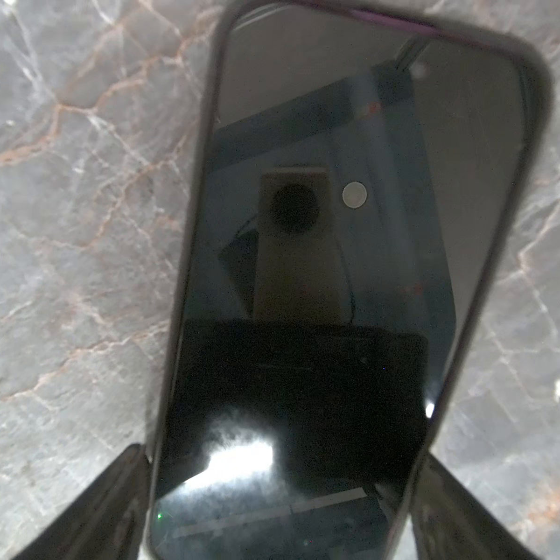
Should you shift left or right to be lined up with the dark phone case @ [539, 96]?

right

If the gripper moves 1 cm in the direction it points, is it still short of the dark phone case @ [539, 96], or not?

yes

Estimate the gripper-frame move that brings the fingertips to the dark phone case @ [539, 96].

right by 6.2 cm, up by 9.1 cm, forward by 2.5 cm

